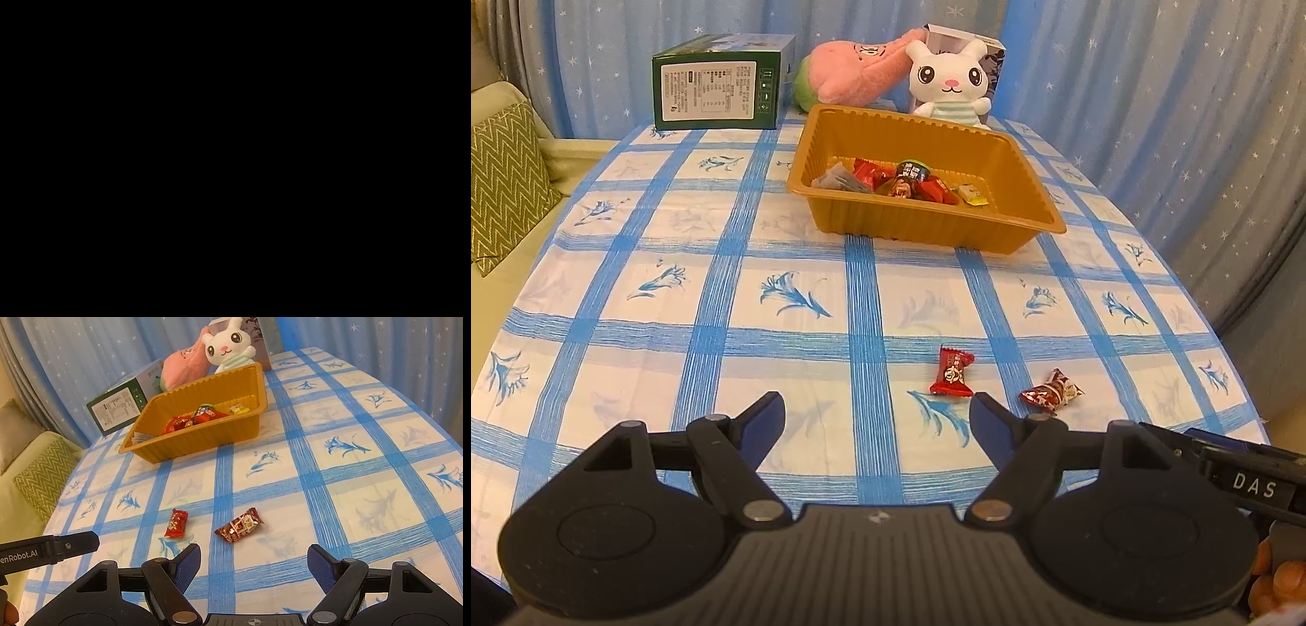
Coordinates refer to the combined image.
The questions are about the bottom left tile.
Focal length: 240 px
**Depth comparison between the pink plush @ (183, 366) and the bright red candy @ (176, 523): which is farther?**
The pink plush sits farther back.

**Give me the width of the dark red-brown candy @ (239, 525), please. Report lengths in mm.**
roughly 22 mm

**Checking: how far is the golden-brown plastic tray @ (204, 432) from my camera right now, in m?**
Around 0.363 m.

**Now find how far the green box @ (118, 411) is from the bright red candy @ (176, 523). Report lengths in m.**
Straight line: 0.521 m.

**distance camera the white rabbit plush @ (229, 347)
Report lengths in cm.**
Close to 50.4 cm.

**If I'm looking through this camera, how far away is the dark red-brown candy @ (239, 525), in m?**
The dark red-brown candy @ (239, 525) sits about 0.256 m away.

